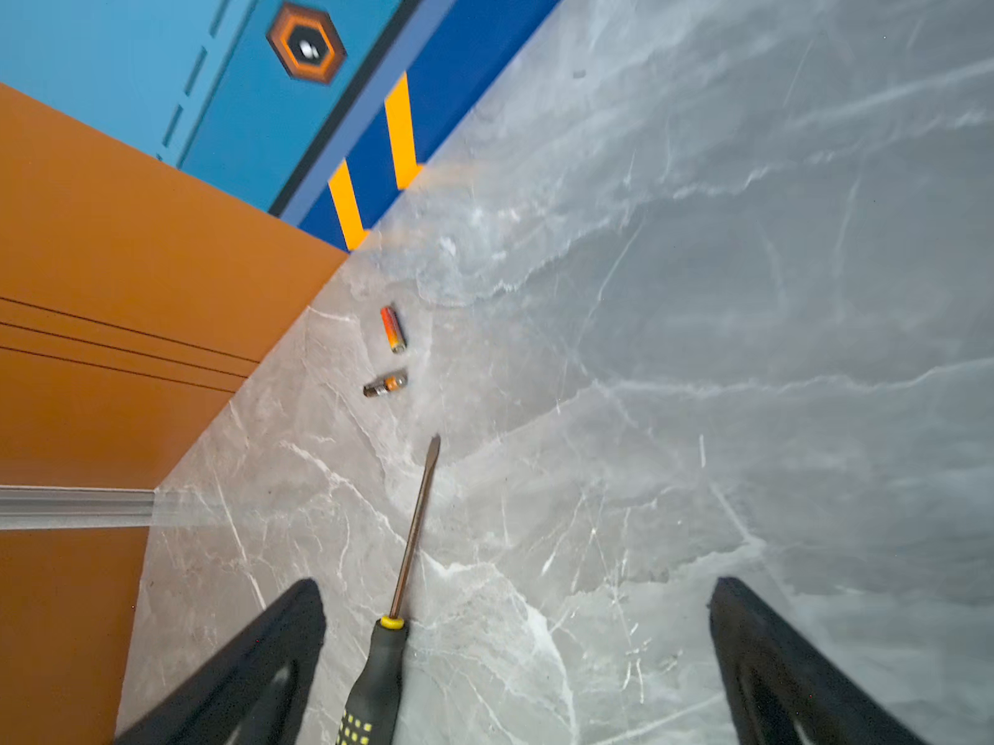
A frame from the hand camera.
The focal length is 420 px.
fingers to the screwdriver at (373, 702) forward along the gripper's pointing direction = 2.5 inches.
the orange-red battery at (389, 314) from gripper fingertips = 10.4 inches.
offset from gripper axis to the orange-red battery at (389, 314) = Left by 3.7 inches and down by 1.2 inches.
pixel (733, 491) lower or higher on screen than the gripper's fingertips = Higher.
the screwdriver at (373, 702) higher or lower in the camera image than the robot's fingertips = Lower.
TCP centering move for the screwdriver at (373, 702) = Left by 2.9 inches and down by 6.7 inches.
